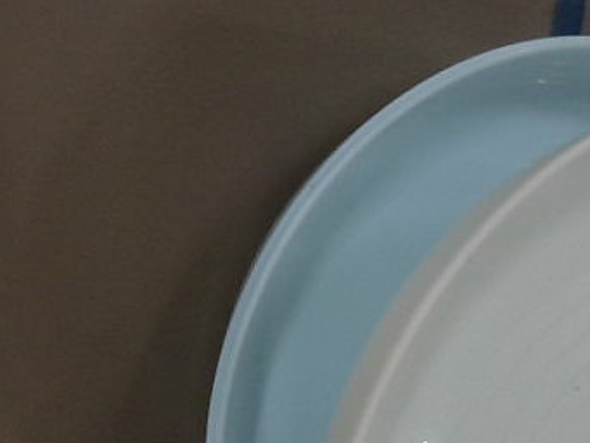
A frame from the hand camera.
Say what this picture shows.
Parts of a pale blue plate and a greyish-white plate overlap on a plain brown surface.
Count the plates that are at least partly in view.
There are two plates.
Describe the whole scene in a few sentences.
A light blue plate with a raised rim lies on a dull brown surface, with a greyish-white plate overlapping it. Both are cut off by the edge of the picture. A small strip of dark blue shows at the top, near the right corner.
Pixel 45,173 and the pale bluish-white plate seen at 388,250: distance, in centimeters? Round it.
9 cm
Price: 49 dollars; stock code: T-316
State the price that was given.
The price is 49 dollars.
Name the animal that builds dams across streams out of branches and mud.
The beaver.
